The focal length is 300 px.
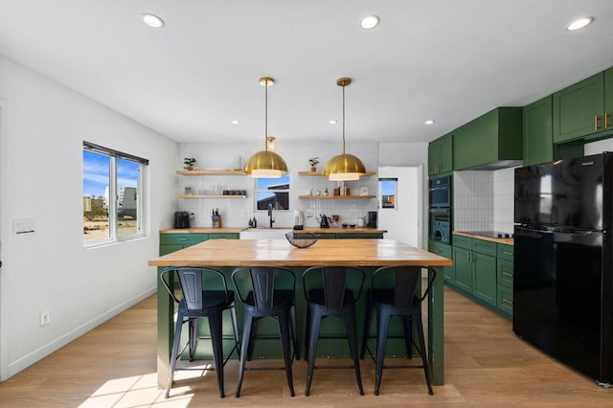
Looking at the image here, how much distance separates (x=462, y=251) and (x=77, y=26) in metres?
4.73

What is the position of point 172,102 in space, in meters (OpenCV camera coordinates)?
(-1.47, -1.13, 3.34)

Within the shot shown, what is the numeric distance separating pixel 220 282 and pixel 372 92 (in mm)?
2317

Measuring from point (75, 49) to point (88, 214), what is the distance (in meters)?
1.84

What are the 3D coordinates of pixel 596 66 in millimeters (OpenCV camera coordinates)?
(2391, -1134, 2494)

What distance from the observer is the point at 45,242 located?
8.64ft

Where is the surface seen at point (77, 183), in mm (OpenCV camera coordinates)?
(-2290, -206, 3018)

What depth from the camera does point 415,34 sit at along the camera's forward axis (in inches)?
79.7

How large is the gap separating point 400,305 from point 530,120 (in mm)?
2825

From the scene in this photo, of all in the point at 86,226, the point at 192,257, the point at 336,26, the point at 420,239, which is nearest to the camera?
the point at 336,26

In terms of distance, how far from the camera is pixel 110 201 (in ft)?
12.4

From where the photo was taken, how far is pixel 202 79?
2.73 meters

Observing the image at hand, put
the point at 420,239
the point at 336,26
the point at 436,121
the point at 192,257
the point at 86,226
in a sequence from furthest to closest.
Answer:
the point at 420,239 > the point at 436,121 > the point at 86,226 > the point at 192,257 > the point at 336,26

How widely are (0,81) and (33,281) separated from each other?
5.18 ft

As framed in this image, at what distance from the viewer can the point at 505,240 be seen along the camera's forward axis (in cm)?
340

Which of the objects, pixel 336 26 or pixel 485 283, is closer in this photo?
pixel 336 26

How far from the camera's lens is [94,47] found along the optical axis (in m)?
2.18

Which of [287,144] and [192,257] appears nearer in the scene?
[192,257]

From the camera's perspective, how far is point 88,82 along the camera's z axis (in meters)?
2.80

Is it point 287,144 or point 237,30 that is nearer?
point 237,30

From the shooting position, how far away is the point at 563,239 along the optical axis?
242 cm

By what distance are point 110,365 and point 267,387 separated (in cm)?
137

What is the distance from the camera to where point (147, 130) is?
4.40 m
